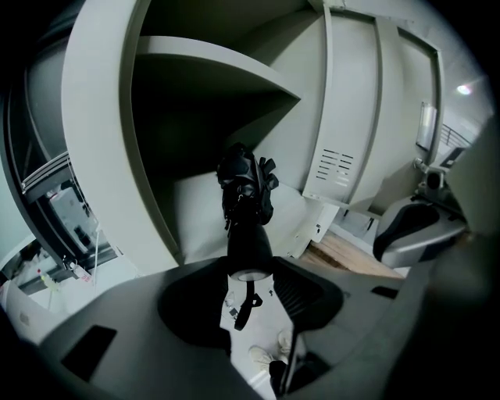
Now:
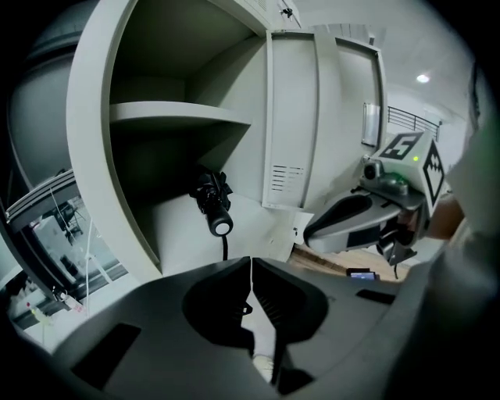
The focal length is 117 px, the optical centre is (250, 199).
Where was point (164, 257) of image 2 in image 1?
[185, 245]
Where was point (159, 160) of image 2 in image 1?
[185, 134]
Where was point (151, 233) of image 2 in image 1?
[171, 214]
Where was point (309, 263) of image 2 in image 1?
[322, 263]
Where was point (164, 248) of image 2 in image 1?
[186, 234]
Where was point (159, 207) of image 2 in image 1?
[182, 183]
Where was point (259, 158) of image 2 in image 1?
[307, 139]
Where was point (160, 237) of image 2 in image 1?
[182, 220]
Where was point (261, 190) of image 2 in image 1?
[302, 177]
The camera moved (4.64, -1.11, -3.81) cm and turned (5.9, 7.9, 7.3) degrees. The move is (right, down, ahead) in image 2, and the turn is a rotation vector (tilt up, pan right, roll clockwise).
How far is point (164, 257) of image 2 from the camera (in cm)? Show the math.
Match in image 1: (185, 245)
Lens distortion: too large to triangulate
Depth by eye ≈ 14.7 cm
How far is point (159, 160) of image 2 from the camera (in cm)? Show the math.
Match in image 1: (185, 134)
Lens distortion: too large to triangulate
Depth by eye ≈ 38.6 cm
